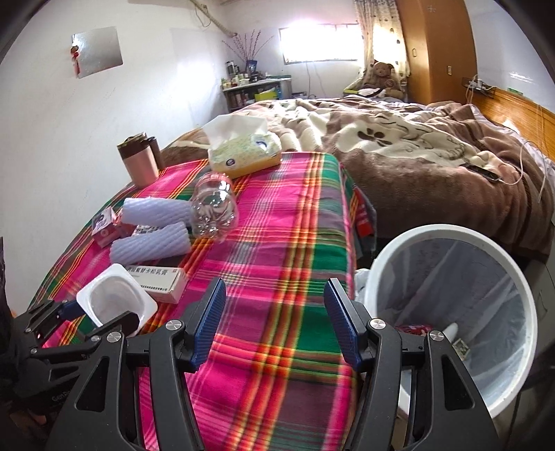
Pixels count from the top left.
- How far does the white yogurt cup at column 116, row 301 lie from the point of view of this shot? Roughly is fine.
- around 0.15 m
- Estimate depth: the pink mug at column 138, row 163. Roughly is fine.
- around 0.44 m
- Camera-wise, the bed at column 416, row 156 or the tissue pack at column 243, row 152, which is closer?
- the tissue pack
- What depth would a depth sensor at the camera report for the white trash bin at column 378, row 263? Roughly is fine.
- around 0.19 m
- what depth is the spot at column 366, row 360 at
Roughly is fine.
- around 0.06 m
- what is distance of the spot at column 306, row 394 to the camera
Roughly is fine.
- around 0.12 m
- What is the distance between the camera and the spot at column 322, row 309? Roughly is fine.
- around 0.17 m
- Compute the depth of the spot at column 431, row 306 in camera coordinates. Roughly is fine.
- around 0.25 m
